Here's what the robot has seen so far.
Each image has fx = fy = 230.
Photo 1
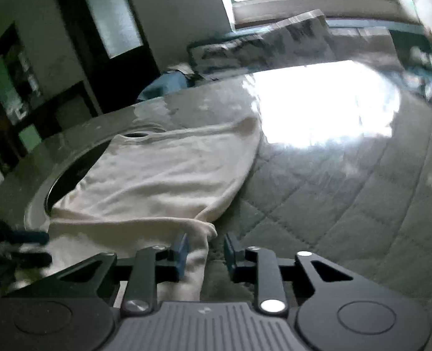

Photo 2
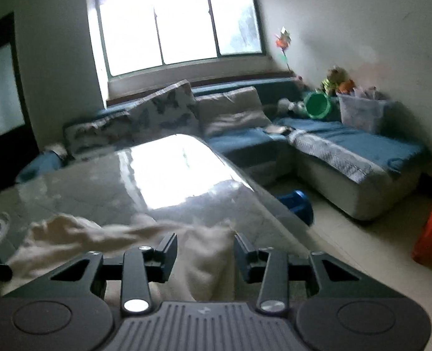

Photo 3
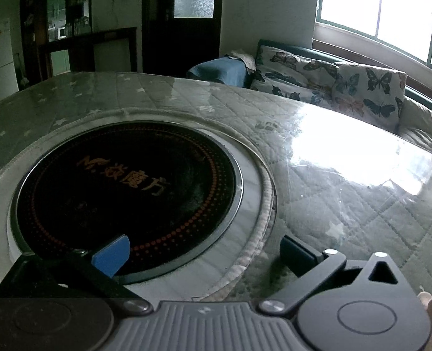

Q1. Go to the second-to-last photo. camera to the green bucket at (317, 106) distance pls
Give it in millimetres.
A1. about 1814 mm

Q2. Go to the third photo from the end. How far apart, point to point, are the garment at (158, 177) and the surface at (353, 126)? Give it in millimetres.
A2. about 273 mm

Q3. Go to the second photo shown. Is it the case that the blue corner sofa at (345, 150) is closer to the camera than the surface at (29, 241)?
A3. no

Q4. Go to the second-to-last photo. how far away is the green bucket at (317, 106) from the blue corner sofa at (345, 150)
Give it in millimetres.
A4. about 783 mm

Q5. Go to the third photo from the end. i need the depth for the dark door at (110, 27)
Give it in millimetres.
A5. about 2141 mm

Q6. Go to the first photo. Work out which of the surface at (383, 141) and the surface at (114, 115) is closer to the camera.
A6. the surface at (383, 141)

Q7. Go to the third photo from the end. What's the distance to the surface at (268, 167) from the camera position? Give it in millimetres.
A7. about 255 mm

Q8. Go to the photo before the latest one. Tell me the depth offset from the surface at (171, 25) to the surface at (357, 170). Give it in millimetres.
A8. about -1337 mm

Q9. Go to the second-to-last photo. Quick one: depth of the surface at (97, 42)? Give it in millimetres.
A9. about 1908 mm

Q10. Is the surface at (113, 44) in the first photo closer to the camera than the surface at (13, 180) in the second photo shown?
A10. no

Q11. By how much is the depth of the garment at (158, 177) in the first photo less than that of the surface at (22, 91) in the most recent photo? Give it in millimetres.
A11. 183 mm

